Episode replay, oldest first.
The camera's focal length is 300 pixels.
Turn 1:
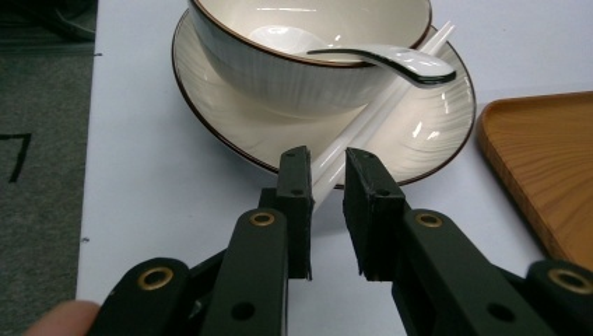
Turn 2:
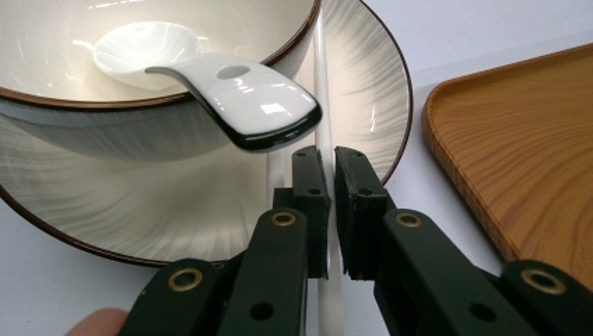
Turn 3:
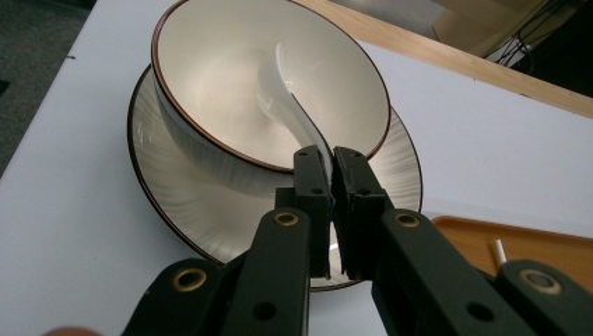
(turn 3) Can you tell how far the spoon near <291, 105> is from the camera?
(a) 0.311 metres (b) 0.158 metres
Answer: (b) 0.158 metres
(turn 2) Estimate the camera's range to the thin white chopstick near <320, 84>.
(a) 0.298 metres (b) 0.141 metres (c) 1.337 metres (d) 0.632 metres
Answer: (b) 0.141 metres
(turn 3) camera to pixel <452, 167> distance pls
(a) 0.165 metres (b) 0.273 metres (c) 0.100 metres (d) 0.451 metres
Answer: (b) 0.273 metres
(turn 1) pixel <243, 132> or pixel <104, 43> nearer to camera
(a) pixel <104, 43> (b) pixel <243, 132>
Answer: (b) pixel <243, 132>
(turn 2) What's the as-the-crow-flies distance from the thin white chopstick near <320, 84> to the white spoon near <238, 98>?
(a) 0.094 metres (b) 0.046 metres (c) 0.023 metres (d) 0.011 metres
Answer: (a) 0.094 metres
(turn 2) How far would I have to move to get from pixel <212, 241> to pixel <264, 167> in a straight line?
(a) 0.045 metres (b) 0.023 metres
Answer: (a) 0.045 metres
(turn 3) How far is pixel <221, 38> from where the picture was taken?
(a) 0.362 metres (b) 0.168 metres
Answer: (b) 0.168 metres
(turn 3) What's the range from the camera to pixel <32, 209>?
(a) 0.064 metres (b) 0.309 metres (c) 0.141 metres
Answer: (c) 0.141 metres
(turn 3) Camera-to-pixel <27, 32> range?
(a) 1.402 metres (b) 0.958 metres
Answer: (b) 0.958 metres
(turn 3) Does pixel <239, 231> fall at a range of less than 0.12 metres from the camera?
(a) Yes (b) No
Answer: (b) No
